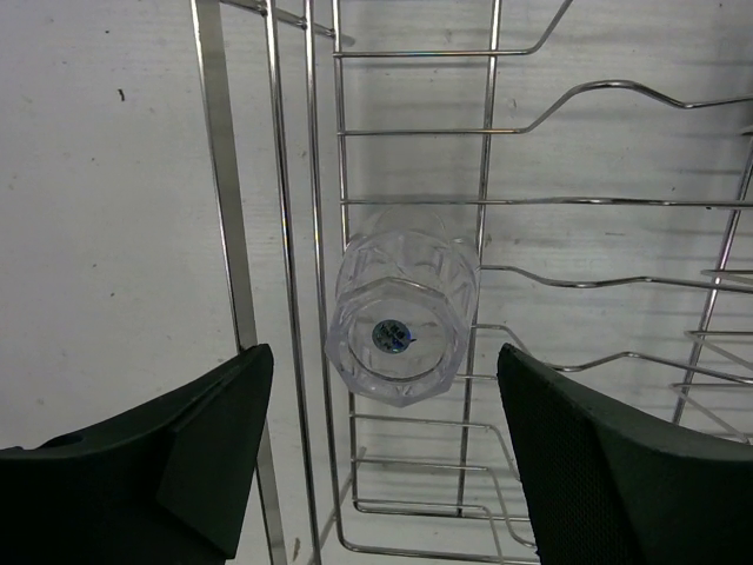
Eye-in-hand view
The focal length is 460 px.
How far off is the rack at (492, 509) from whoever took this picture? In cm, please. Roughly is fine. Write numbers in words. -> thirty-one centimetres
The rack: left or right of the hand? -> right
